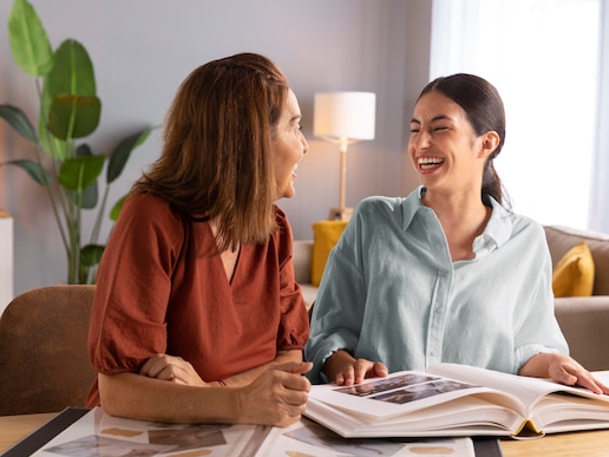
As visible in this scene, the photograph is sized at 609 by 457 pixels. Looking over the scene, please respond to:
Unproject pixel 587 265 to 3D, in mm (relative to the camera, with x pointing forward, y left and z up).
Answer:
(3394, -1024, -133)

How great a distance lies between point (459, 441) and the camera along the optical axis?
117cm

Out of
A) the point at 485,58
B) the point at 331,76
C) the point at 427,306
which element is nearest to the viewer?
the point at 427,306

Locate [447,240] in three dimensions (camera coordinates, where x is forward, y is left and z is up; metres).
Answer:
(1.86, -0.28, -0.02)

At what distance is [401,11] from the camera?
6.30 metres

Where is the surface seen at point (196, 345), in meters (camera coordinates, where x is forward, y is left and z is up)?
(1.41, 0.16, -0.17)

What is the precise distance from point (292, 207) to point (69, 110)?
1774mm

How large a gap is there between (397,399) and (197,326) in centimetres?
34

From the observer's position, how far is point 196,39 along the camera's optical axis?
18.9ft

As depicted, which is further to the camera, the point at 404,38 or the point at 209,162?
the point at 404,38

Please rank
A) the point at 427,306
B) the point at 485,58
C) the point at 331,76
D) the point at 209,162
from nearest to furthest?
1. the point at 209,162
2. the point at 427,306
3. the point at 485,58
4. the point at 331,76

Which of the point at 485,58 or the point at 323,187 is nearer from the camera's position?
the point at 485,58

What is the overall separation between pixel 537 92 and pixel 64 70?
8.06 feet

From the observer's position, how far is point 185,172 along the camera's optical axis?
143cm

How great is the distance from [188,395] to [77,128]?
13.0 ft

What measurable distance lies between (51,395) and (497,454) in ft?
2.66

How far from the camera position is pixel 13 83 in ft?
17.5

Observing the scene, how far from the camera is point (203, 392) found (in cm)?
121

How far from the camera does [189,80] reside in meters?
1.43

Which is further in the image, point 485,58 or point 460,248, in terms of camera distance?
point 485,58

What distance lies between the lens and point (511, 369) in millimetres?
1727

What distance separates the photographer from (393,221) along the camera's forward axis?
6.03 ft

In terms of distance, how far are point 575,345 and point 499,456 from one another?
1.98 metres
